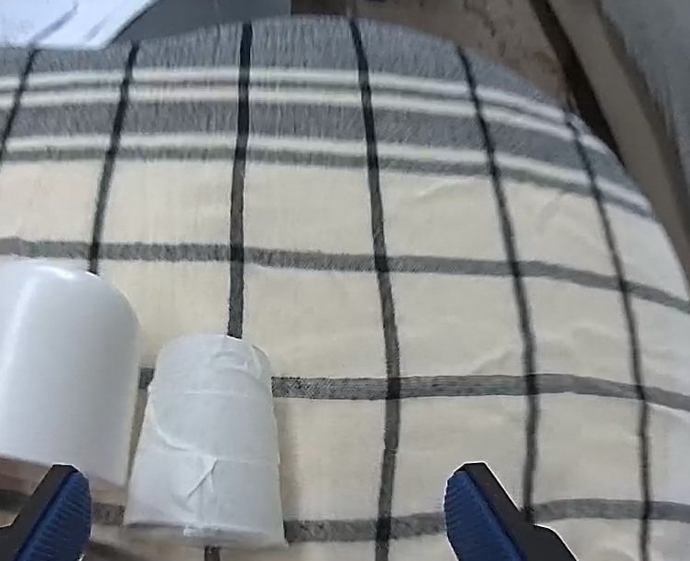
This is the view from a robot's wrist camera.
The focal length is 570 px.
[request] If I'm looking through this camera, how far away is the point at (202, 497)?
[reply] Close to 147 mm.
[request] ok so the point at (0, 310) and the point at (73, 235), which one is further away from the camera in this shot
[reply] The point at (73, 235) is farther.
[request] Pick the farther one: the point at (429, 446) or the point at (39, 137).
[reply] The point at (39, 137).
[request] The point at (73, 235) is how far from the point at (377, 549)?
[reply] Roughly 180 mm.
